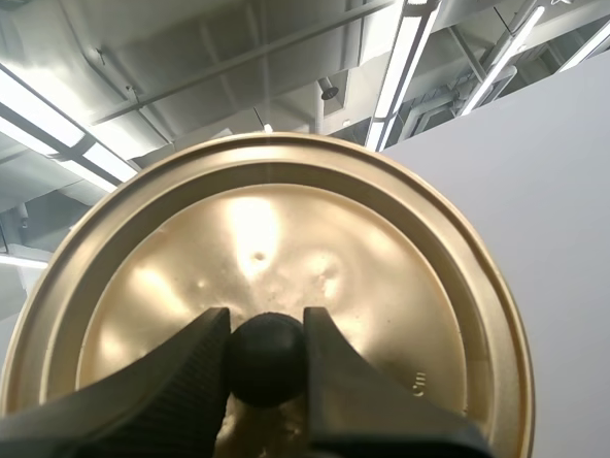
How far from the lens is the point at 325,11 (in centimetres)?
169.5

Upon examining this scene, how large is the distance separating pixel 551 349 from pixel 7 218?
2.897m

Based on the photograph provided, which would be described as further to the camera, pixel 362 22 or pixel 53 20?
pixel 362 22

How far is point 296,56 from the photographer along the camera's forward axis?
187.4 cm

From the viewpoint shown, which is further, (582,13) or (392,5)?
(582,13)

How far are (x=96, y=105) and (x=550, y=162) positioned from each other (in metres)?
1.885

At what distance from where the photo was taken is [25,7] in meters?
1.334

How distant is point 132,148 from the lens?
6.912 feet

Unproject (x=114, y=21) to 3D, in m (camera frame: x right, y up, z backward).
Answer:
(-0.697, 0.762, -1.456)

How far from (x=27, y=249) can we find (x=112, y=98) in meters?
1.255

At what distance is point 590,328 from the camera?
308mm

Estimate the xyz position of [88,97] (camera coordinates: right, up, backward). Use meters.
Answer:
(-0.935, 0.567, -1.719)

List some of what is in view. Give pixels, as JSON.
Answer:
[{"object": "lid", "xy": [282, 237]}]

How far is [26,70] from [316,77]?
1.257 m

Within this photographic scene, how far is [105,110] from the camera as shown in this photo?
5.972 feet

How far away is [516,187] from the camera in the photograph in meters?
0.365

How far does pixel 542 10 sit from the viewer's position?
6.896 ft

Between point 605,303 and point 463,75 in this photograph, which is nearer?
point 605,303
